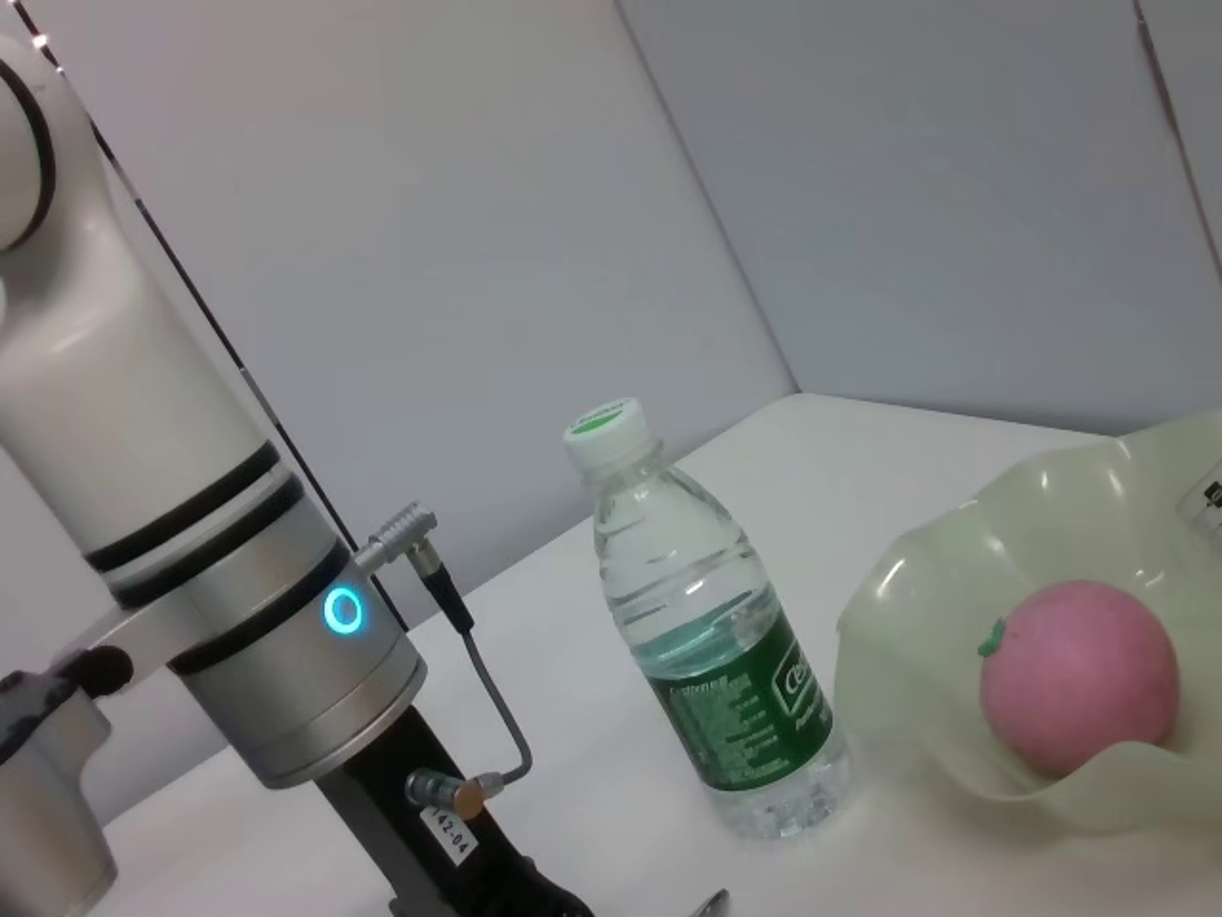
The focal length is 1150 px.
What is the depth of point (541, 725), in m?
0.619
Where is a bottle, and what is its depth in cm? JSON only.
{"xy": [694, 602], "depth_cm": 41.9}
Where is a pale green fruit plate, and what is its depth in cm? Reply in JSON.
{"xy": [1114, 511], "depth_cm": 49.1}
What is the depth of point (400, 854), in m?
0.378
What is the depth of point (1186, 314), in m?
0.553
